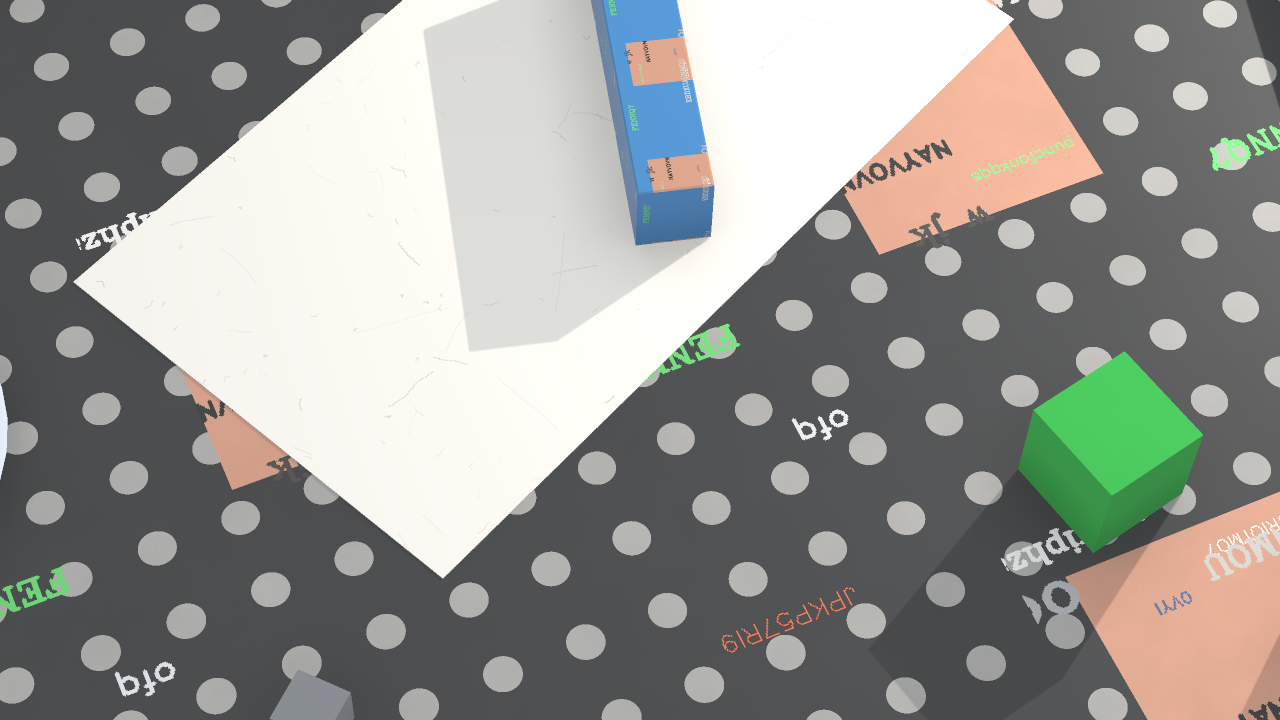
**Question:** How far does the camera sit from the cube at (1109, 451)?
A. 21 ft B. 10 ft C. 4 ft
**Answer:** C. 4 ft

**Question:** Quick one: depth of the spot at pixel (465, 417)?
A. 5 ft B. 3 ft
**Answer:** A. 5 ft

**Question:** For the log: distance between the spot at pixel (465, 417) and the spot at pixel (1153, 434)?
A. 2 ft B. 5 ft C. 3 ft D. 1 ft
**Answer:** D. 1 ft

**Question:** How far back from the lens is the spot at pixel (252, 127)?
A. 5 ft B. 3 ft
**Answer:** A. 5 ft

